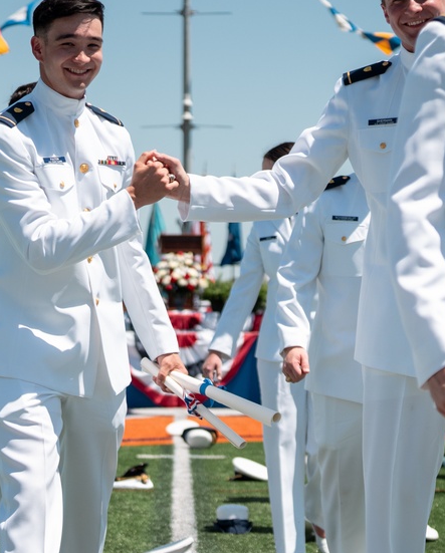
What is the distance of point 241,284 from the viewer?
920 centimetres

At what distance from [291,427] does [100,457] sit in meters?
3.18

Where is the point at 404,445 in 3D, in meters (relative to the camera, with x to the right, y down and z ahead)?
(0.60, 0.55, 4.70)

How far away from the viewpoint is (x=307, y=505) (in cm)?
960

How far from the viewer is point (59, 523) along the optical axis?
190 inches

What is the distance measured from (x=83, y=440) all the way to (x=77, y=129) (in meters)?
1.13

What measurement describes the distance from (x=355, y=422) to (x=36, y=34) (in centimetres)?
261

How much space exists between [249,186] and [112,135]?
0.97 metres

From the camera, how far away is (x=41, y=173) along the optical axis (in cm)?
506

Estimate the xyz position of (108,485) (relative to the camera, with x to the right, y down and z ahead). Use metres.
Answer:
(-0.42, 0.78, 5.32)

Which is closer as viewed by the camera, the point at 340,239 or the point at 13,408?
the point at 13,408

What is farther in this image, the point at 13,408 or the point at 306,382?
the point at 306,382

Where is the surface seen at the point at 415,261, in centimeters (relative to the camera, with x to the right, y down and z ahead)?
(43, -3, 323)

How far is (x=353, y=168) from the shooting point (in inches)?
199

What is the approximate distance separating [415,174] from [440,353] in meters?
0.49

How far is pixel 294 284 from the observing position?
7.31 meters

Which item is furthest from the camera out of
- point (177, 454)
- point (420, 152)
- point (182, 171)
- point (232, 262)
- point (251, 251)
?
point (232, 262)

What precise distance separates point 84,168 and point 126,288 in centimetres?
56

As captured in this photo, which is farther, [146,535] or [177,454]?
[177,454]

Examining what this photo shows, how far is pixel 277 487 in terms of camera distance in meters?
8.12

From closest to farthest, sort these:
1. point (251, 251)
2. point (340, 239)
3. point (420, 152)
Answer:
point (420, 152) < point (340, 239) < point (251, 251)

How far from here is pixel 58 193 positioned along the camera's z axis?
508 cm

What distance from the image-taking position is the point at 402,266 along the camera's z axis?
3251 millimetres
